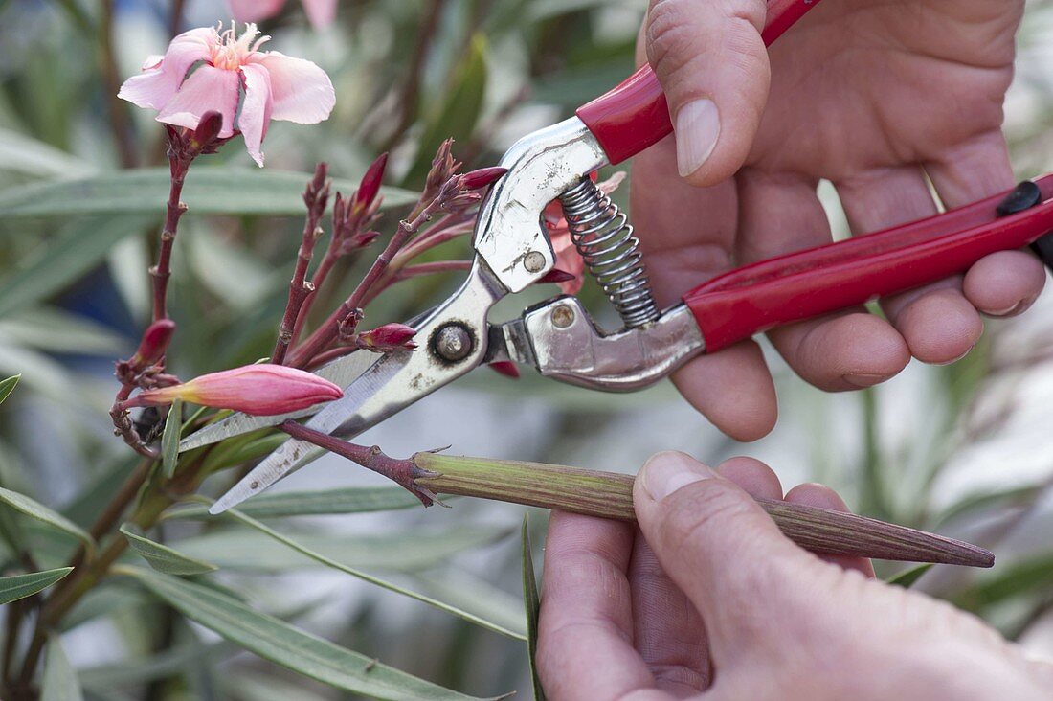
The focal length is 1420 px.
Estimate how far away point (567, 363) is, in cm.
30.6
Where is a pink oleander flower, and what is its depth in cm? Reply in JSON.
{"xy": [230, 85], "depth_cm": 26.0}
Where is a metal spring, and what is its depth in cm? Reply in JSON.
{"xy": [610, 251], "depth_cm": 30.0}
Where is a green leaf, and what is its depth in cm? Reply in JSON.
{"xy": [287, 644], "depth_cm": 27.7}
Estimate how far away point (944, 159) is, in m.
0.366
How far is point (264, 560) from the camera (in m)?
0.330
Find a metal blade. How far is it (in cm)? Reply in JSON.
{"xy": [388, 383], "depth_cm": 28.8}
